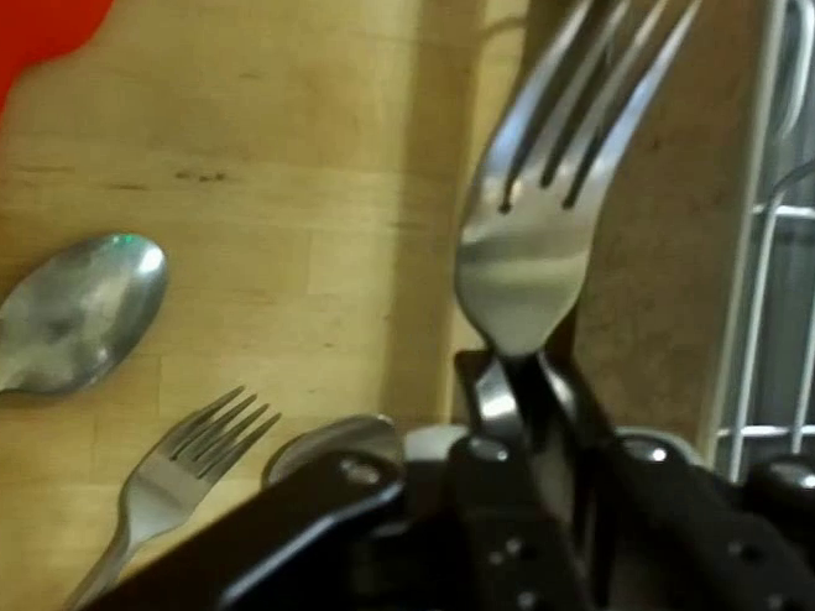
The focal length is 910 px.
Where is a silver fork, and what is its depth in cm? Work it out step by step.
Position in the image: (554, 151)
Edge pixels: (493, 134), (609, 182)
Size in pixels = sqrt((609 - 493)^2 + (182 - 134)^2) = 126 px
Physical size: about 2.3 cm
Distance = focal length * physical size / size in pixels = 910 * 2.3 / 126 = 16.6 cm
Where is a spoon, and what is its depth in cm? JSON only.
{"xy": [76, 312], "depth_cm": 29.7}
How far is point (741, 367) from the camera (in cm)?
35.1
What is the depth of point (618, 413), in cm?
28.7
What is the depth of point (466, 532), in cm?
10.1
